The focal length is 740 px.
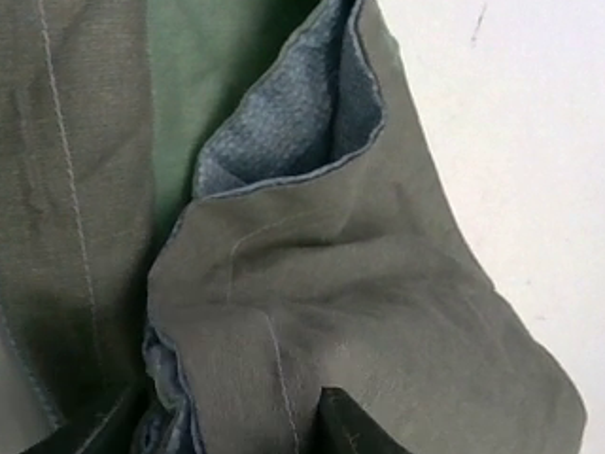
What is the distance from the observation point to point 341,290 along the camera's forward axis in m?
0.204

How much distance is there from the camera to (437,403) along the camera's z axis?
7.19 inches

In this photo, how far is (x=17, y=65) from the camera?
159 mm

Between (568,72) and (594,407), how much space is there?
0.192 meters

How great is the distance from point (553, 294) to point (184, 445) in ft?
0.975

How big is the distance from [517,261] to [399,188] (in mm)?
121

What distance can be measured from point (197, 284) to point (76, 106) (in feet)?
0.164

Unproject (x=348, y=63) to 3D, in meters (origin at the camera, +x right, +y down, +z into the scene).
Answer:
(0.012, -0.043, 0.204)

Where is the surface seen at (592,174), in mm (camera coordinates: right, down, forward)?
(151, -26, 399)

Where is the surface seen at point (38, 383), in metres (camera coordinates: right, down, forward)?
(-0.063, 0.037, 0.171)

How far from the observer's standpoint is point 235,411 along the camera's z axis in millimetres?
126

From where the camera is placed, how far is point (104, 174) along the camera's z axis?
170 millimetres

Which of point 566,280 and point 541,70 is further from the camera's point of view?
point 566,280

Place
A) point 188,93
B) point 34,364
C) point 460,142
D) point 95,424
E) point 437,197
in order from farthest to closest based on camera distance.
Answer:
point 460,142 → point 437,197 → point 188,93 → point 34,364 → point 95,424

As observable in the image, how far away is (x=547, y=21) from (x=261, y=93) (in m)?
0.207

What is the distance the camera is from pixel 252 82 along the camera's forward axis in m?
0.203

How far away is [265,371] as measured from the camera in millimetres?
135

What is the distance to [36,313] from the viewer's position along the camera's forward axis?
0.544 ft

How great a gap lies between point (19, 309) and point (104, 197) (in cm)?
3.2

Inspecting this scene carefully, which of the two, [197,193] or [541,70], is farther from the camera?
[541,70]

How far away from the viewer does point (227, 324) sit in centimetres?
13.9

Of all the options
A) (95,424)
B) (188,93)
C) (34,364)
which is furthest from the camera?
(188,93)

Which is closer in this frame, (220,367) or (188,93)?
(220,367)
